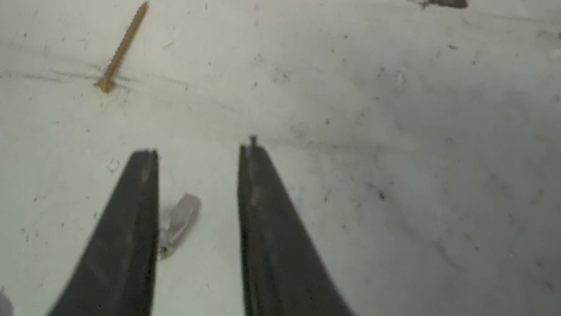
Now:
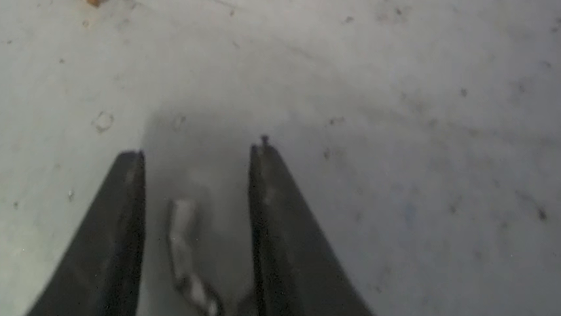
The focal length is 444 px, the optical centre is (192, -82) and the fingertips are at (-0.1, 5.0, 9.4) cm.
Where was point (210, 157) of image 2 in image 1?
[177, 181]
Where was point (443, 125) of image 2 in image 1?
[316, 144]
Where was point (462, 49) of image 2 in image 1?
[324, 94]
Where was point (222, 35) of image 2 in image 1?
[181, 103]
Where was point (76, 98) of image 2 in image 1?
[97, 152]
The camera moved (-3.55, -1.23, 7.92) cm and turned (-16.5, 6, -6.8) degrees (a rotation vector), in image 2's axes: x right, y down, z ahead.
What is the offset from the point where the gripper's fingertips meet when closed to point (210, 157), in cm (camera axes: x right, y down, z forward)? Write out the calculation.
Same point in image 1: (177, 181)
Lens distortion: small
Without the rotation = (177, 181) rotated by (16.5, -6, 6.8) degrees = (113, 26)
Parallax in y = 26 - 157 = -131 px
Pixels from centre = 26 - (-82) = 108 px
Depth = (focal length * move down - pixels from centre * move ahead) / parallax = (444 * (-1.23) - 108 * 7.92) / (-131) = (-546.12 - 855.36) / (-131) = -1401.48 / (-131) = 10.7 cm
Right of the camera ≈ 0.4 cm
Down from the camera ≈ 5.4 cm
Offset = (right, down, depth) - fingertips = (0.4, 5.4, 10.7) - (-0.1, 5.0, 9.4) = (0.5, 0.4, 1.3) cm
Would the fingertips close on that exact spot? maybe
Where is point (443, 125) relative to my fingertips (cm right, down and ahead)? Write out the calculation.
Same point in image 1: (316, 144)
Lens distortion: small
Without the rotation = (316, 144) rotated by (16.5, -6, 6.8) degrees = (240, 6)
Parallax in x = 240 - 443 = -203 px
Pixels from centre = 240 - 192 = 48 px
Depth = (focal length * move right - pixels from centre * move ahead) / parallax = (444 * (-3.55) - 48 * 7.92) / (-203) = (-1576.2 - 380.16) / (-203) = -1956.36 / (-203) = 9.6 cm
Right of the camera ≈ 5.5 cm
Down from the camera ≈ 4.2 cm
Offset = (right, down, depth) - fingertips = (5.5, 4.2, 9.6) - (-0.1, 5.0, 9.4) = (5.6, -0.8, 0.2) cm
Would the fingertips close on that exact spot? no
